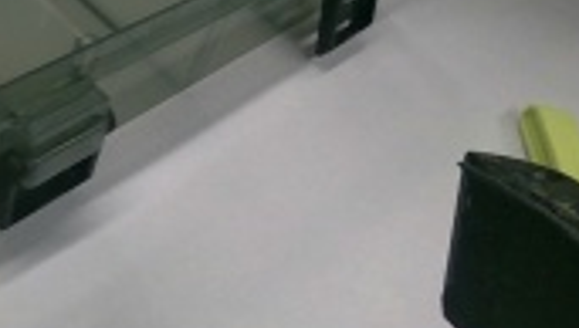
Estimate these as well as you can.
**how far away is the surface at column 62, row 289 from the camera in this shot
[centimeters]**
15.2 cm

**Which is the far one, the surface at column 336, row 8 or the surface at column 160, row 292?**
The surface at column 336, row 8

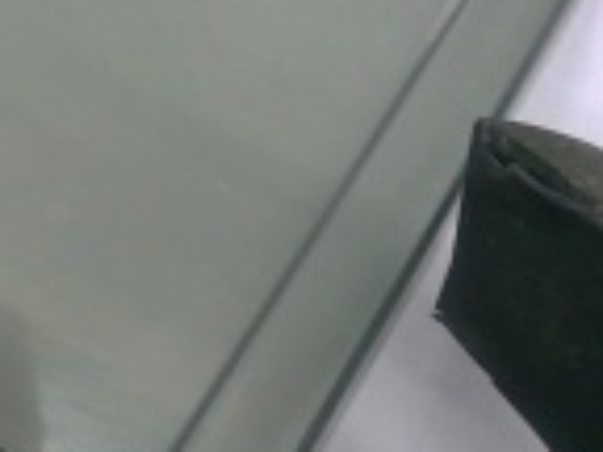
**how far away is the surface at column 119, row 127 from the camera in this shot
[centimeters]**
13.9 cm

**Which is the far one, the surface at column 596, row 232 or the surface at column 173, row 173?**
The surface at column 173, row 173

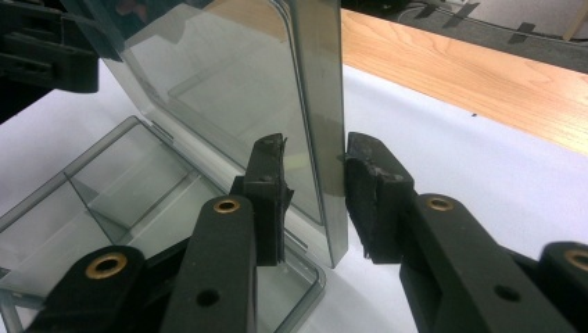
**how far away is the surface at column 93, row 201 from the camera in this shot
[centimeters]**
19.5 cm

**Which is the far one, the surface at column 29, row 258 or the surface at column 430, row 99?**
The surface at column 430, row 99

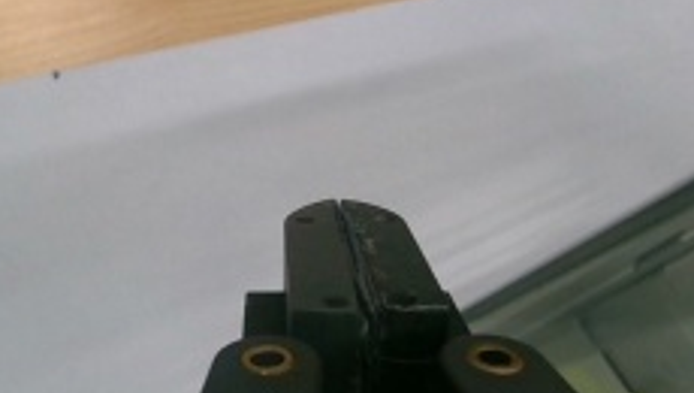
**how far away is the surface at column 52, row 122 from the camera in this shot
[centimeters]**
22.2 cm

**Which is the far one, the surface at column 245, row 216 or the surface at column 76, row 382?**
The surface at column 245, row 216

